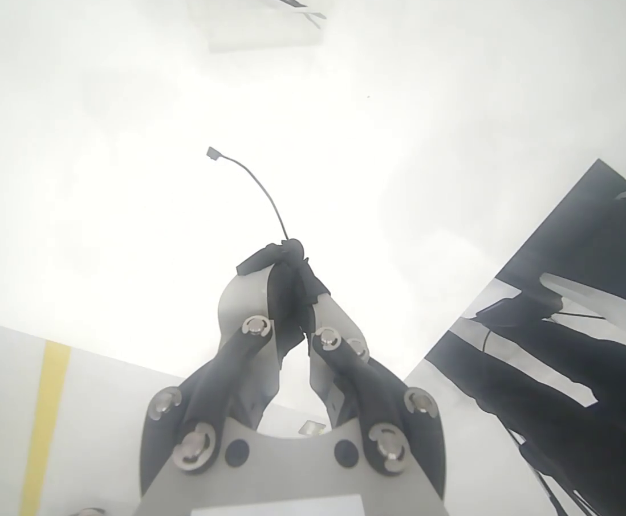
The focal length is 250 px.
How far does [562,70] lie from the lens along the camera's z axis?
0.788 ft

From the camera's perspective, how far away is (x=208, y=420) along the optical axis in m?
0.060

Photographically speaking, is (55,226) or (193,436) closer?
(193,436)

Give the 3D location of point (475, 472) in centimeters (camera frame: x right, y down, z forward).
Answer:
(99.7, 133.0, 156.2)

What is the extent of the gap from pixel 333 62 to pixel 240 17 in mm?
77

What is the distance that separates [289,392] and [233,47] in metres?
0.388

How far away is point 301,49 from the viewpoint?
0.702ft

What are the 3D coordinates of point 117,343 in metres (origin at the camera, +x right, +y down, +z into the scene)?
(-0.247, 0.108, 0.297)

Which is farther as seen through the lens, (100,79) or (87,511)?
(87,511)

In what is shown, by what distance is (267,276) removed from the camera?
0.109 m

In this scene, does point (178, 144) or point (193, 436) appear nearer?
point (193, 436)

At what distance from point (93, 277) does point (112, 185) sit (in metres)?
0.108

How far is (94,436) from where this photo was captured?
4.321ft

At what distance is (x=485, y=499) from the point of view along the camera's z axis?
167.3 centimetres

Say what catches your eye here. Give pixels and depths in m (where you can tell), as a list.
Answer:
- white counter (117, 145): 0.223 m
- thin black zip tie (271, 199)

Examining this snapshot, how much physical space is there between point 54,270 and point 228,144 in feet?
0.780

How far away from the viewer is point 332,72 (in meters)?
0.222

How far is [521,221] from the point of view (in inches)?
11.41
